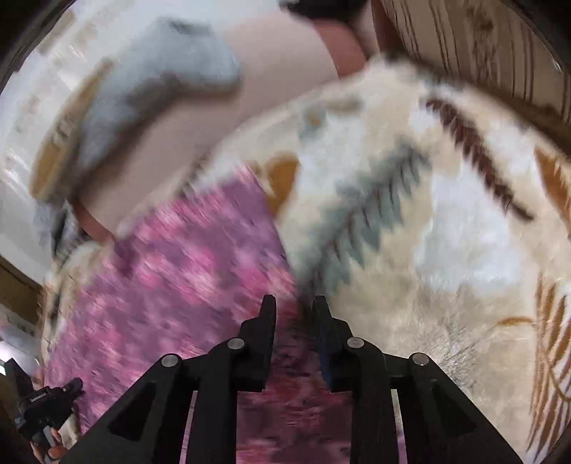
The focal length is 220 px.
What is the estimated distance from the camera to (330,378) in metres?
0.067

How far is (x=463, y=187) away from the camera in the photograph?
0.123m

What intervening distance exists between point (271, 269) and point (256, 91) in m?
0.326

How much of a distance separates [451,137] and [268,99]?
0.995ft

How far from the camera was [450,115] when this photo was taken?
0.166 m

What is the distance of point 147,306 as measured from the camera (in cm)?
18.9

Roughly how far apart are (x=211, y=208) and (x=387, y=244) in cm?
17.2

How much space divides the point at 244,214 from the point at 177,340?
12.7cm

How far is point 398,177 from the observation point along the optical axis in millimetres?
153

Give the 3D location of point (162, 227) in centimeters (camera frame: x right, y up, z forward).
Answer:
(-15.5, 1.9, 23.4)

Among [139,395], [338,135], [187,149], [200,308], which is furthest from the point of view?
[187,149]

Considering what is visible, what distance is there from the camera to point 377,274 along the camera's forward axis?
0.407 feet

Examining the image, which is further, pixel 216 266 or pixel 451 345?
pixel 216 266

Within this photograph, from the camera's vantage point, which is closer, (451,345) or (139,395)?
(139,395)

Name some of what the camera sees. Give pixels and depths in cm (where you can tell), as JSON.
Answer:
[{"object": "grey cushion", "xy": [157, 75]}, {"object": "blanket", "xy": [457, 228], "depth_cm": 11.0}, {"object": "garment", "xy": [186, 271], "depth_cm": 19.0}]

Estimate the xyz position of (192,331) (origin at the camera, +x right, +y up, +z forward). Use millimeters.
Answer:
(-78, -71, 154)

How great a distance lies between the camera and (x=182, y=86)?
0.827 ft

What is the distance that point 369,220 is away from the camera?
0.476ft
